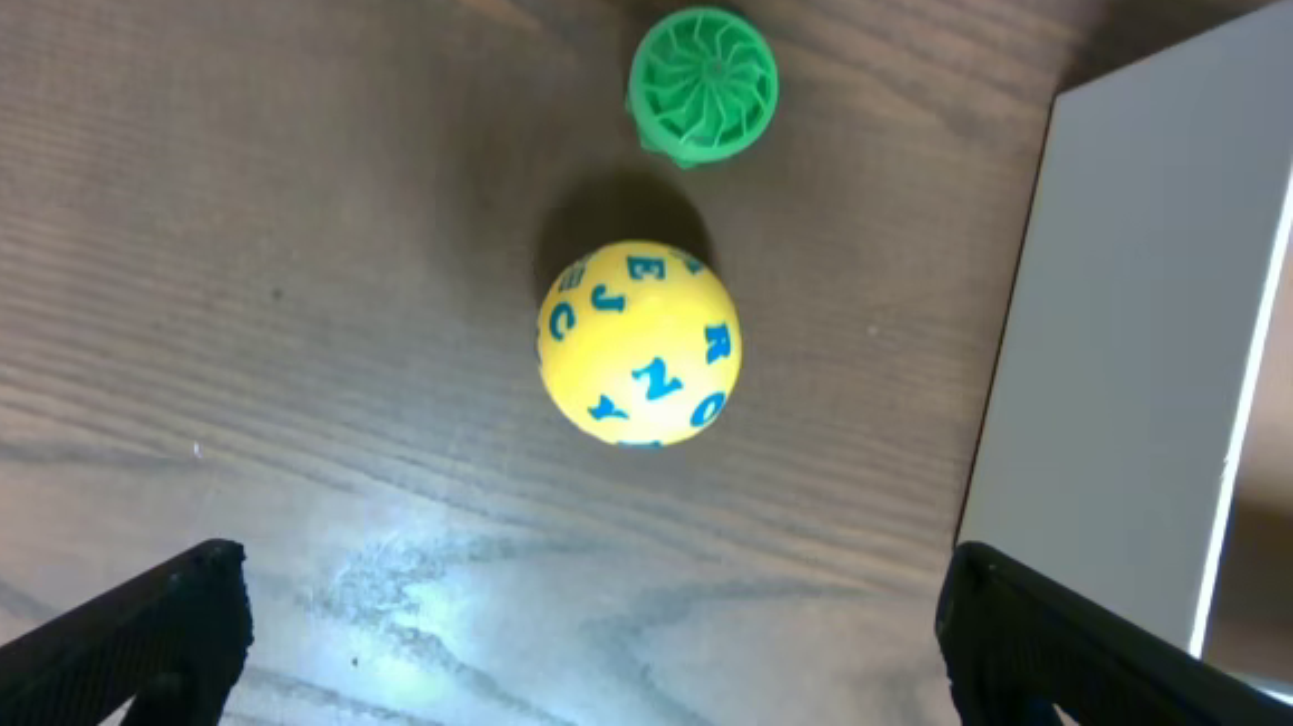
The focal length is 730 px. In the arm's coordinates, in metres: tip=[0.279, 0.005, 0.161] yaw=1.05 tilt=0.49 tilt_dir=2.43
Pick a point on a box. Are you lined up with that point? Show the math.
Box: at (1146, 333)
Spot straight below the gripper: (534, 428)
Gap right in the picture ~ 0.177 m
Gap up in the picture ~ 0.035 m
Picture right, in the arm's axes = (cos(yaw), sin(yaw)) = (cos(1.05), sin(1.05)) = (0.498, 0.867)
Picture up, in the arm's axes = (-sin(yaw), cos(yaw)) = (-0.867, 0.498)
Move = gap right * picture right + gap up * picture up = 0.177 * (0.498, 0.867) + 0.035 * (-0.867, 0.498) = (0.058, 0.171) m
New position = tip + move = (0.279, 0.005) + (0.058, 0.171) = (0.337, 0.176) m
Length of the move = sqrt(0.058**2 + 0.171**2) = 0.181 m
Lined up (within 0.02 m)? 0.181 >= 0.02, so no
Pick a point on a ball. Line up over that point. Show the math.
Ball: at (639, 336)
Spot straight below the gripper: (534, 428)
Gap right in the picture ~ 0.027 m
Gap up in the picture ~ 0.033 m
Picture right, in the arm's axes = (cos(yaw), sin(yaw)) = (cos(1.05), sin(1.05)) = (0.498, 0.867)
Picture up, in the arm's axes = (-sin(yaw), cos(yaw)) = (-0.867, 0.498)
Move = gap right * picture right + gap up * picture up = 0.027 * (0.498, 0.867) + 0.033 * (-0.867, 0.498) = (-0.015, 0.040) m
New position = tip + move = (0.279, 0.005) + (-0.015, 0.040) = (0.264, 0.045) m
Length of the move = sqrt((-0.015)**2 + 0.040**2) = 0.043 m
Already lined up (within 0.02 m)? 0.043 >= 0.02, so no
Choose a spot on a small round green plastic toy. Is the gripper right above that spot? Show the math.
Small round green plastic toy: at (704, 65)
Spot straight below the gripper: (534, 428)
Gap right in the picture ~ 0.056 m
Gap up in the picture ~ 0.125 m
Picture right, in the arm's axes = (cos(yaw), sin(yaw)) = (cos(1.05), sin(1.05)) = (0.498, 0.867)
Picture up, in the arm's axes = (-sin(yaw), cos(yaw)) = (-0.867, 0.498)
Move = gap right * picture right + gap up * picture up = 0.056 * (0.498, 0.867) + 0.125 * (-0.867, 0.498) = (-0.080, 0.111) m
New position = tip + move = (0.279, 0.005) + (-0.080, 0.111) = (0.199, 0.116) m
Length of the move = sqrt((-0.080)**2 + 0.111**2) = 0.137 m
Lined up (within 0.02 m)? 0.137 >= 0.02, so no
